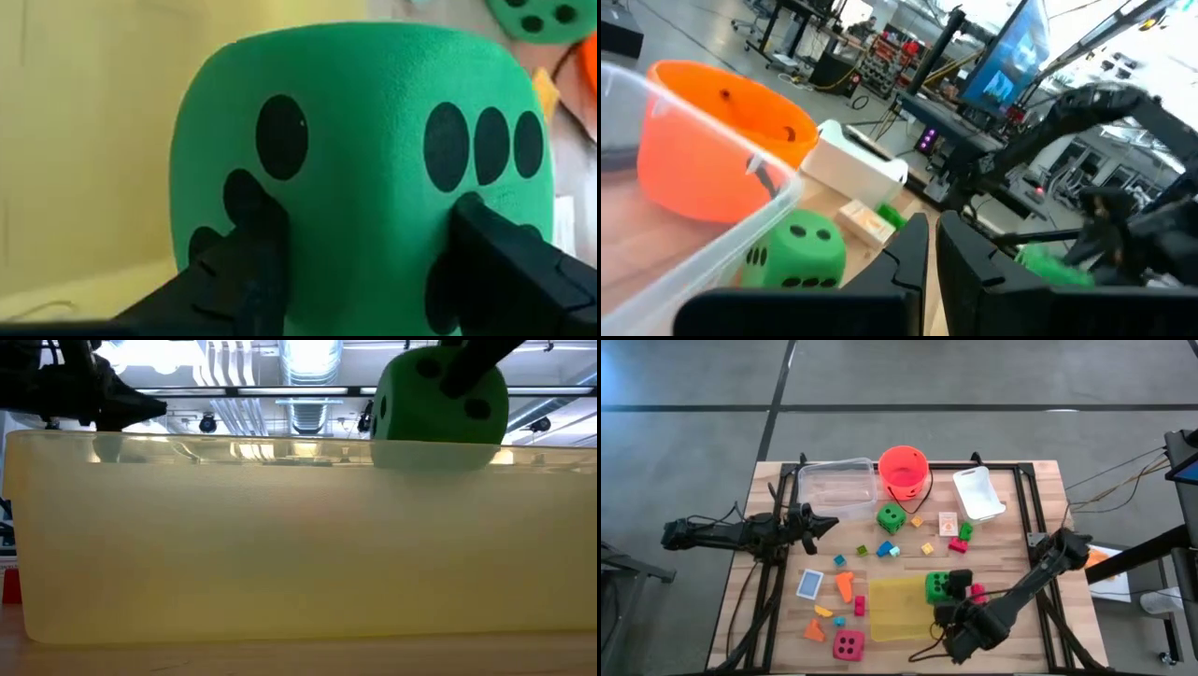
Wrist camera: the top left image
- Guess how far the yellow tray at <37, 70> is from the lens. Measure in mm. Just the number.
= 208
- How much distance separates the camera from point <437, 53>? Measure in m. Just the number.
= 0.092
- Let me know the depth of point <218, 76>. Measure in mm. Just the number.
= 109
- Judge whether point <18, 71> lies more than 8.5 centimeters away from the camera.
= yes
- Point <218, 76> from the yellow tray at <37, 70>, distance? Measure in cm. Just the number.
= 13.7
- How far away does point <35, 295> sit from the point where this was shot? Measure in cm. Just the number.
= 20.5
